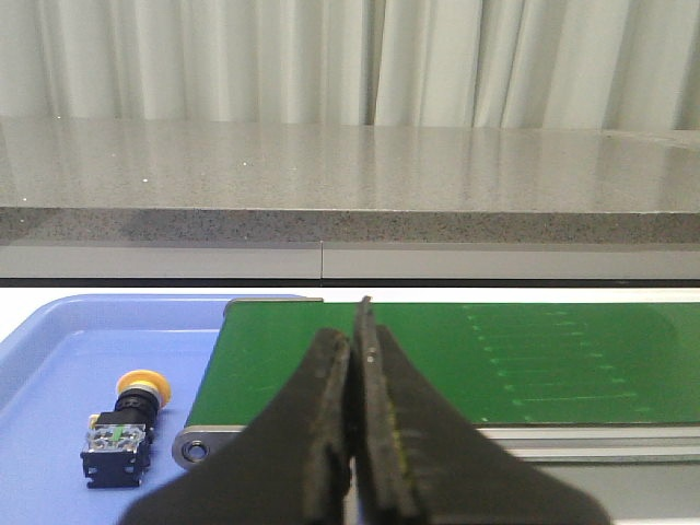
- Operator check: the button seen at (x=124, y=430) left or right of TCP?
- Left
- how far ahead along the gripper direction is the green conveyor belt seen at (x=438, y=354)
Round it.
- 0.22 meters
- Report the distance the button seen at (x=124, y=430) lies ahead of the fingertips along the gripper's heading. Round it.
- 0.19 meters
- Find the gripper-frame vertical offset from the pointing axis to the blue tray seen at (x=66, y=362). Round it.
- Down by 0.19 meters
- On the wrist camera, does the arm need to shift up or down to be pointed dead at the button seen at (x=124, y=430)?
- Down
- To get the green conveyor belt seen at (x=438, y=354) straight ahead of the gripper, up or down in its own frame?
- Down
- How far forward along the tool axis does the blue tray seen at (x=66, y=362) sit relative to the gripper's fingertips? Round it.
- 0.30 meters
